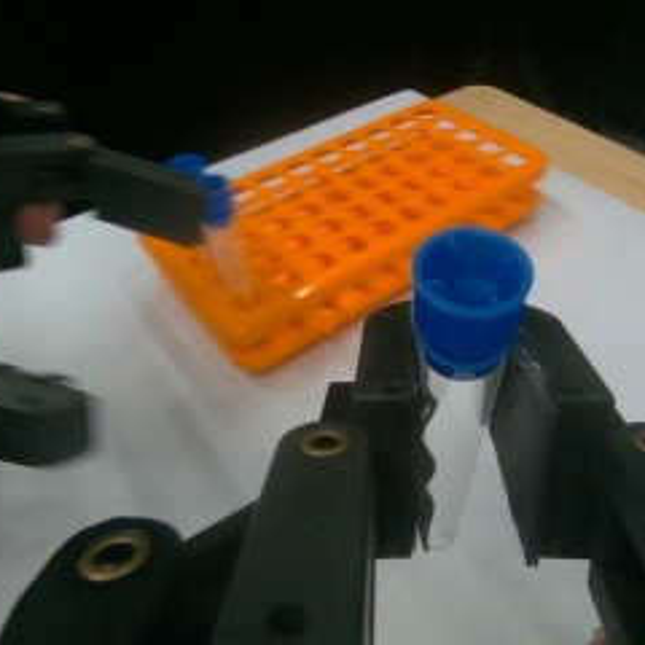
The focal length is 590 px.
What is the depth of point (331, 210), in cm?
35.1
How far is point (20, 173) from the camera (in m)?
0.18
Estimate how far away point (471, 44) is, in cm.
149.1
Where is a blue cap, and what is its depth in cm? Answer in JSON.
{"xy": [474, 275], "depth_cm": 8.4}
